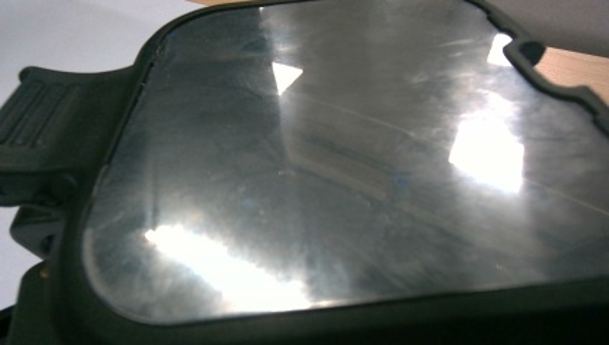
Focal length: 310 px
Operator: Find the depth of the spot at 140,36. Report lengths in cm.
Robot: approximately 24.5cm
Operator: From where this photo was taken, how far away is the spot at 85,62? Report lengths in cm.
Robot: approximately 22.7cm
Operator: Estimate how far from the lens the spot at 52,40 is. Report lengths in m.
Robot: approximately 0.245m
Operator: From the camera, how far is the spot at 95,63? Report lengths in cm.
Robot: approximately 22.5cm
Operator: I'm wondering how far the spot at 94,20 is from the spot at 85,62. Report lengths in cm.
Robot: approximately 6.3cm
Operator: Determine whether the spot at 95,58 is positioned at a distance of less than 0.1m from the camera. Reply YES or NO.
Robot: NO
